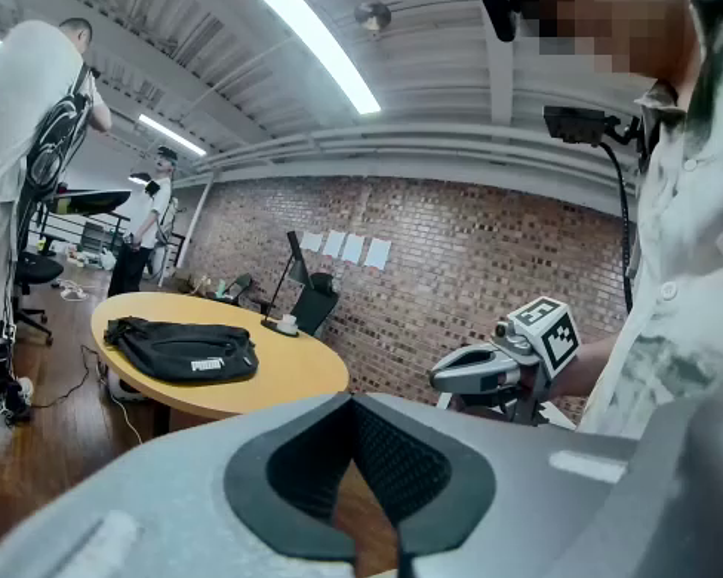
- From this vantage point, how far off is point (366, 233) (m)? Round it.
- approx. 2.37 m
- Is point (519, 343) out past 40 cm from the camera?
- nope
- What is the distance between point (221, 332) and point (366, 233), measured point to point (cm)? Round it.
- approx. 195 cm
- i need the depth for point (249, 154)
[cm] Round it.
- approx. 314 cm
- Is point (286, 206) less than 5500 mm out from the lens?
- yep
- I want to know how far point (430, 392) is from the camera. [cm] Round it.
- approx. 185 cm
